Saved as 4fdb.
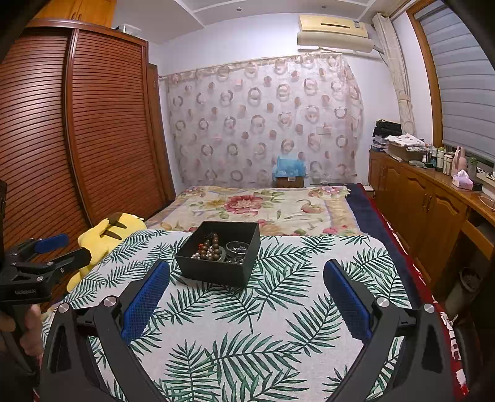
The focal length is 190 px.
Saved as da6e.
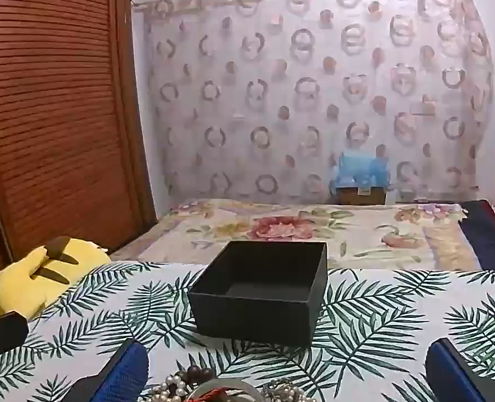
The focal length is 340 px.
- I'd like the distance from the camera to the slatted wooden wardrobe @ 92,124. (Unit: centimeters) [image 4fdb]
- 71.3 centimeters
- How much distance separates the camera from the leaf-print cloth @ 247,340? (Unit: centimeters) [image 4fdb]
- 21.3 centimeters
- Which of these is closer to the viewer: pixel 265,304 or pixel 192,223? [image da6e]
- pixel 265,304
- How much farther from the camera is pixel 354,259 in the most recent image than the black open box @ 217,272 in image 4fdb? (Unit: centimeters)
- 74.6 centimeters
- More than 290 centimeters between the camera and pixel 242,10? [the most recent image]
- no
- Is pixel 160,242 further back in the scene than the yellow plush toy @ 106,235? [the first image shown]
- no
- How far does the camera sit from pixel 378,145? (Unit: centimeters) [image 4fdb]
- 166.0 centimeters
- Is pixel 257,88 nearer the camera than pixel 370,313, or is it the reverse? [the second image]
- pixel 370,313
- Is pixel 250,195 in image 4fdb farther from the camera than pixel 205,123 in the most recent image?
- no
